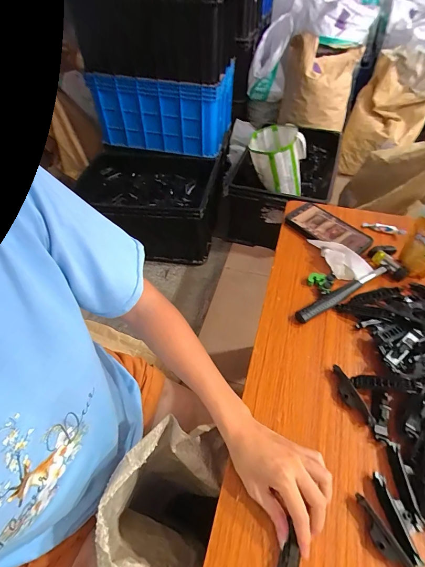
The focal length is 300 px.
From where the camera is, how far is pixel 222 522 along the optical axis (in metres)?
0.327

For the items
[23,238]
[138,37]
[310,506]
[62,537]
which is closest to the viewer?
[23,238]

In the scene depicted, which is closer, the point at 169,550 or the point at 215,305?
the point at 169,550

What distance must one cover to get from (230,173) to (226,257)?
71.7 cm

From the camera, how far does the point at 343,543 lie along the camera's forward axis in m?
0.314

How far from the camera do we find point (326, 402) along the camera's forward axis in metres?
0.404

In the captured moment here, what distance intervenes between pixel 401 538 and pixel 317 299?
303 millimetres

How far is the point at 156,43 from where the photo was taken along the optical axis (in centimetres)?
129.4

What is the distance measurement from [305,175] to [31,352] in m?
1.458

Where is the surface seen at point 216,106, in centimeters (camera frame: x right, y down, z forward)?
(2.1, -81.5, 139.4)

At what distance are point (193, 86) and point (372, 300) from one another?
122.7 cm

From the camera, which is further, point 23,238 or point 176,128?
point 176,128

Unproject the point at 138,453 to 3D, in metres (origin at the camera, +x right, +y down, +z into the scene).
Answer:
(-0.095, 0.217, 0.386)

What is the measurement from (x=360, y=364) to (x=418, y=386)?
7.6cm

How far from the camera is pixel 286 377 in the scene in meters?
0.426

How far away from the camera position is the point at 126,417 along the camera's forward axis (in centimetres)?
48.2

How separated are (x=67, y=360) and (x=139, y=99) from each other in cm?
143.5

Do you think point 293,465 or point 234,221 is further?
point 234,221

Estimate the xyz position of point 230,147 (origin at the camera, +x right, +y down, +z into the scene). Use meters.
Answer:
(0.110, -0.848, 1.894)

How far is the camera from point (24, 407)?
260 millimetres

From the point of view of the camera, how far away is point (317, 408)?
0.401 metres

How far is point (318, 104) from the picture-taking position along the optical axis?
161.6cm

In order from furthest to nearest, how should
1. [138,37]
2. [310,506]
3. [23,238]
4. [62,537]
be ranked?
[138,37]
[62,537]
[310,506]
[23,238]
